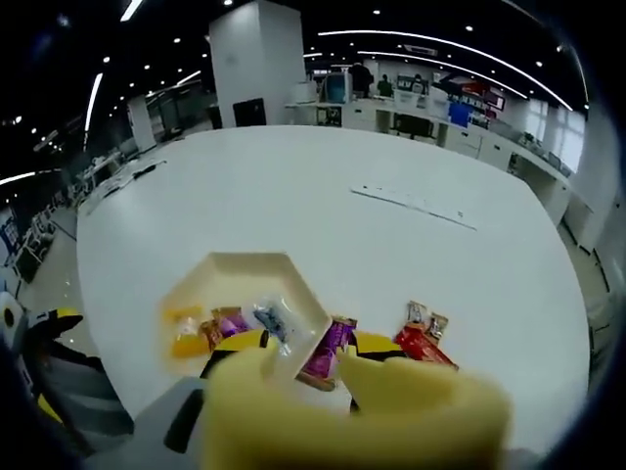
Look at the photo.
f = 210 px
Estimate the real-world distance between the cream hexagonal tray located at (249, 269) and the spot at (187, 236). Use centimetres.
About 19.1 cm.
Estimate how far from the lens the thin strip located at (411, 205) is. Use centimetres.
About 39.4 cm.
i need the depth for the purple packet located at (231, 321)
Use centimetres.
About 20.2 cm.
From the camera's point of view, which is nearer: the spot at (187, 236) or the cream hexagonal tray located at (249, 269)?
The cream hexagonal tray located at (249, 269).
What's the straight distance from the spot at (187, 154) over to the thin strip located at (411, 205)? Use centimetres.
About 104.4 cm.
